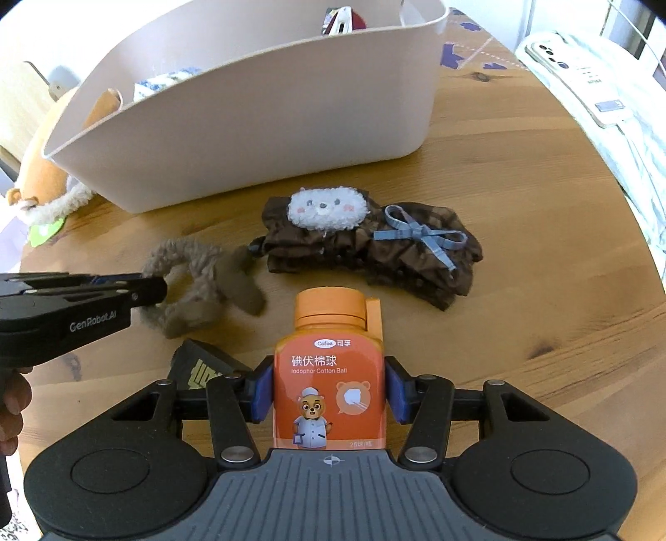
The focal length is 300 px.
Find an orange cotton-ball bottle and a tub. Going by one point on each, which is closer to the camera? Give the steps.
Orange cotton-ball bottle: at (328, 375), depth ≈ 9.7 cm
Tub: at (257, 125), depth ≈ 14.9 cm
Compare the depths: 9.7 < 14.9
Closer: orange cotton-ball bottle
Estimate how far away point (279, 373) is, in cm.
10.0
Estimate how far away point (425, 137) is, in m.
0.187
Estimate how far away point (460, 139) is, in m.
0.198
